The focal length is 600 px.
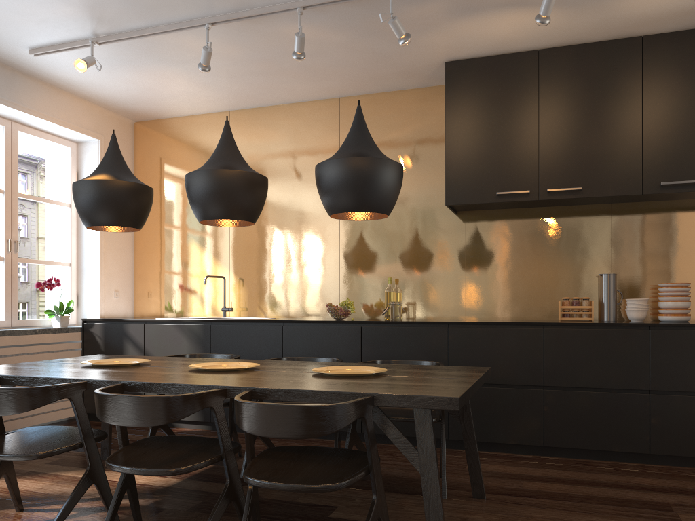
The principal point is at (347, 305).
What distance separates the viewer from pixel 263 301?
5.40 m

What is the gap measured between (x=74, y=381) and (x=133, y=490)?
0.54 m

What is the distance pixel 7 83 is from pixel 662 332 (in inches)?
194

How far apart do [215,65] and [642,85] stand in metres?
3.00

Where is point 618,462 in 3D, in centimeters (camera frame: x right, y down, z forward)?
(172, 100, 382)

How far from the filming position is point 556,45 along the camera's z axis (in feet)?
13.5

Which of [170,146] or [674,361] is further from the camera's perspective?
[170,146]

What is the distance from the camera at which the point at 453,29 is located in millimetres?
3890

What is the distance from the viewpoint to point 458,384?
2400 millimetres

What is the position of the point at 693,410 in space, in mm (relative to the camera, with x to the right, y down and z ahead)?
(2109, 638, 3661)

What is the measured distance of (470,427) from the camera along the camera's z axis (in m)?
3.07

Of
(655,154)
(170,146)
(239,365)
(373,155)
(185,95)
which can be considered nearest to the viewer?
(373,155)

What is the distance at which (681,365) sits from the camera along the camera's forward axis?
3681mm

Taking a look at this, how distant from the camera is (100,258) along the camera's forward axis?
5405 mm

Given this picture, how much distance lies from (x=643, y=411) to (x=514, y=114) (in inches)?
85.3

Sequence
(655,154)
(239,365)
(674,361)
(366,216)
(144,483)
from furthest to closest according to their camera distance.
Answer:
(655,154), (674,361), (144,483), (239,365), (366,216)

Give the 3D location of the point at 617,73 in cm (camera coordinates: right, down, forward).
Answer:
(181, -155, 401)

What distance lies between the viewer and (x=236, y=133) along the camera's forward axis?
5.48m

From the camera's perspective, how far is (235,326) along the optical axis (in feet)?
15.4

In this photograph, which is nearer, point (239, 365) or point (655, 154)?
point (239, 365)

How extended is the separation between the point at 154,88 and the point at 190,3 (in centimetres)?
154

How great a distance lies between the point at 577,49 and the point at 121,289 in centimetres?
434
